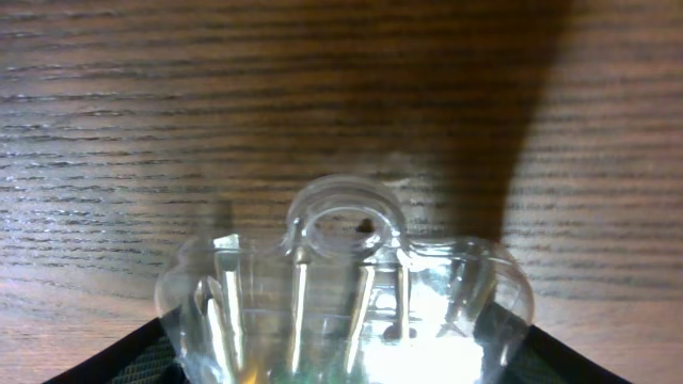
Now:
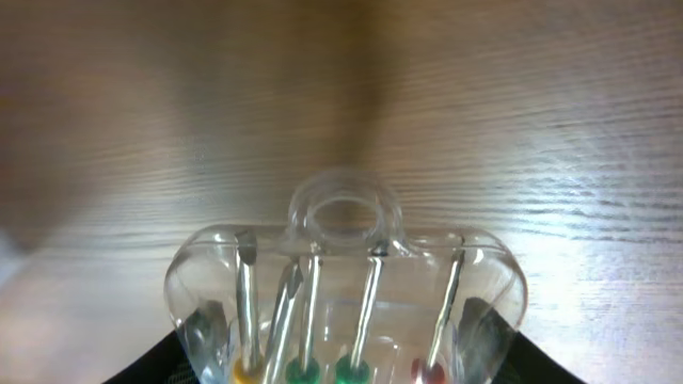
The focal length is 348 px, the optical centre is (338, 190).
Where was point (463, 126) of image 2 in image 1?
[147, 109]
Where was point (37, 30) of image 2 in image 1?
out of view
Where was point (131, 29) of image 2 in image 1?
out of view
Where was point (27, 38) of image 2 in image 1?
out of view
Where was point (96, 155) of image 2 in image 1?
out of view
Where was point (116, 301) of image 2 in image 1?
out of view
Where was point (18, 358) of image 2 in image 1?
out of view
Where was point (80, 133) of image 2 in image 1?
out of view
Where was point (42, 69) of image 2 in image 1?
out of view
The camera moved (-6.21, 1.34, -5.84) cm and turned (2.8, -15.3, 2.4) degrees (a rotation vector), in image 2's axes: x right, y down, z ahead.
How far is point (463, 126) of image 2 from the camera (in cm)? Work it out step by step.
Match in image 1: (147, 109)
Lens distortion: small
Without the rotation = (147, 109) rotated by (-2.8, 15.3, -2.4) degrees = (253, 139)
Shift in x = 253 - 463 = -210 px
Pixels from centre = 253 - 338 = -85 px
Depth = (focal length · move right - pixels from centre · move ahead) / shift = (348 · (-6.21) - (-85) · (-5.84)) / (-210) = (-2161.08 - 496.4) / (-210) = -2657.48 / (-210) = 12.7 cm
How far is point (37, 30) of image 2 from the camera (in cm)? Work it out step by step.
Match in image 1: out of view, so can't triangulate
Depth by eye ≈ 13.9 cm
